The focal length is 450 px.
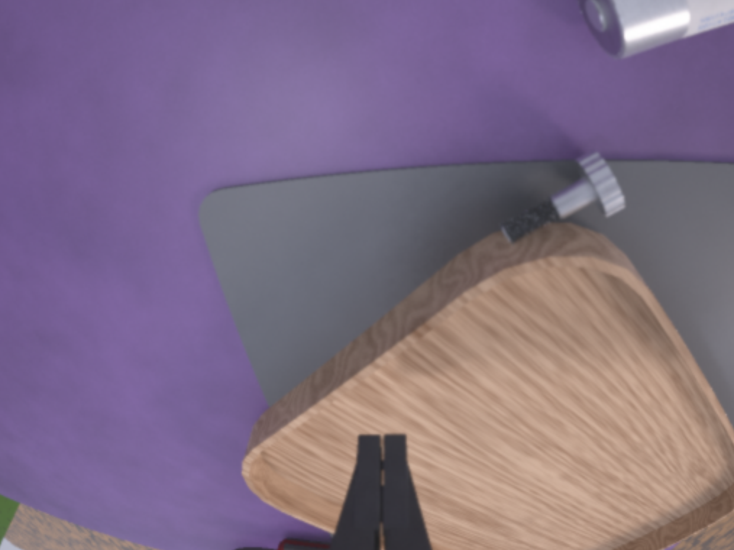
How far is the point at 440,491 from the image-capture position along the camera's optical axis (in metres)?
0.225

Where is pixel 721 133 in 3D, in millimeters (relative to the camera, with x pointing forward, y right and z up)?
(113, 117, 48)

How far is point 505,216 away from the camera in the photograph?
137mm

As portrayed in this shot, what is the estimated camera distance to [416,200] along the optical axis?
0.450 feet

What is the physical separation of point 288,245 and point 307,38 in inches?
2.64

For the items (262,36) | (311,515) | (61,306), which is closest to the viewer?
(262,36)

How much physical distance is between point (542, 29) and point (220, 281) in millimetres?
135

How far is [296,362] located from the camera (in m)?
0.180

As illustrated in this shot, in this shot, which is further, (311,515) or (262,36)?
(311,515)

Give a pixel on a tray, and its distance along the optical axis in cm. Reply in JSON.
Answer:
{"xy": [519, 417], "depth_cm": 18.6}

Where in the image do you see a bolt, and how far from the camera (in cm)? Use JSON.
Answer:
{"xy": [572, 199], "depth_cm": 11.8}

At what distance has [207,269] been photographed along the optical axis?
16.0 centimetres

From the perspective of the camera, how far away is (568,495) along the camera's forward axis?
226mm

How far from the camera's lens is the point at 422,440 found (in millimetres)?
199

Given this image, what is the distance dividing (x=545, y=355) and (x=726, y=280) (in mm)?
84

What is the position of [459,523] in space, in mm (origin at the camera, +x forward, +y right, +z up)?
(248, 56, -154)

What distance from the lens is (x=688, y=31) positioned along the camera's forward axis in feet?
0.267

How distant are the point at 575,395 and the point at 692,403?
72 millimetres
